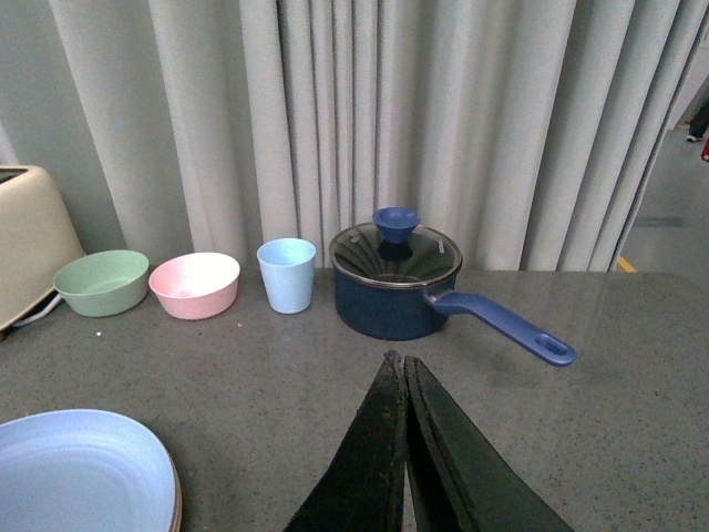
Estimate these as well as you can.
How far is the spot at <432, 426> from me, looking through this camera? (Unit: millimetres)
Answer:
74 millimetres
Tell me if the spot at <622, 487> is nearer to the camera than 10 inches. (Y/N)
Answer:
N
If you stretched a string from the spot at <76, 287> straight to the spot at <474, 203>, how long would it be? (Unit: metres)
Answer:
0.602 metres
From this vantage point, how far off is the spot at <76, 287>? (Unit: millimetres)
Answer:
616 millimetres
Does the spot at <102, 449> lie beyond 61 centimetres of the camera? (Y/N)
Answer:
N
